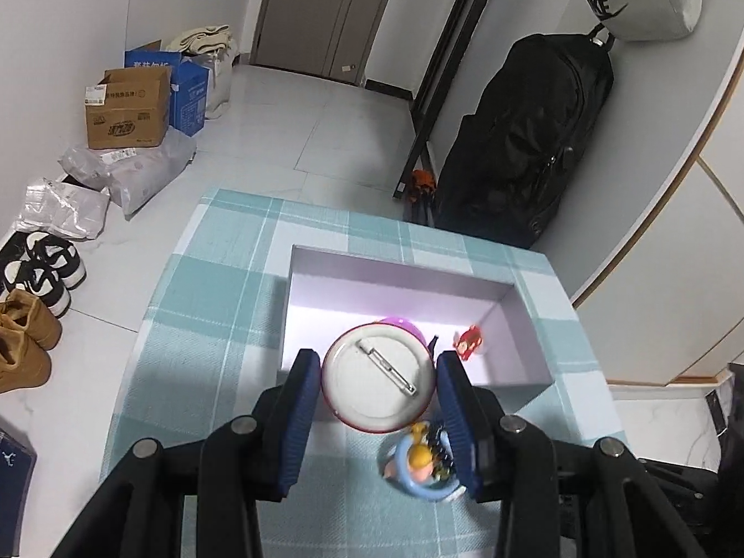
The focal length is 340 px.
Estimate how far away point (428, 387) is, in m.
0.12
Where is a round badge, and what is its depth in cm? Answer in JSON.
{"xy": [377, 373], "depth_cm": 11.9}
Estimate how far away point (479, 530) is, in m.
0.17
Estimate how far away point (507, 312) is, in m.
0.27
